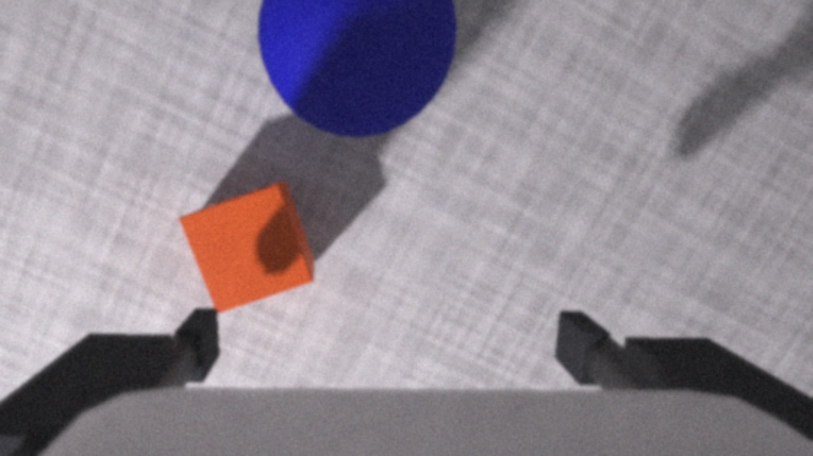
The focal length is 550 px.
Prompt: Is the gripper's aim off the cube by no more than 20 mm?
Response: No

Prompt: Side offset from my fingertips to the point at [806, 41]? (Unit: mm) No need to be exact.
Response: 150 mm to the right

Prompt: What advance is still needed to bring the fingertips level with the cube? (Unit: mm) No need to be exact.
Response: 22 mm

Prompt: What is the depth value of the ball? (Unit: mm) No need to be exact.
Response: 132 mm

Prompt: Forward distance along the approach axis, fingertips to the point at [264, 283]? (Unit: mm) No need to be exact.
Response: 22 mm

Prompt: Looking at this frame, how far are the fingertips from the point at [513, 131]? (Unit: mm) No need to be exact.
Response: 94 mm

